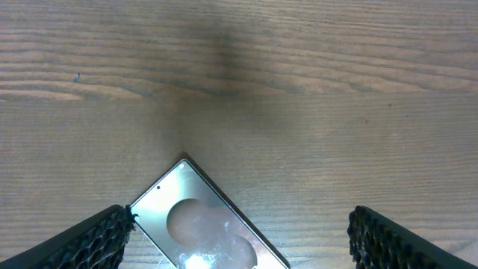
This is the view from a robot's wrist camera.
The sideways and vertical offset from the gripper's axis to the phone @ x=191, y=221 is 0.049 m to the left and 0.112 m down.
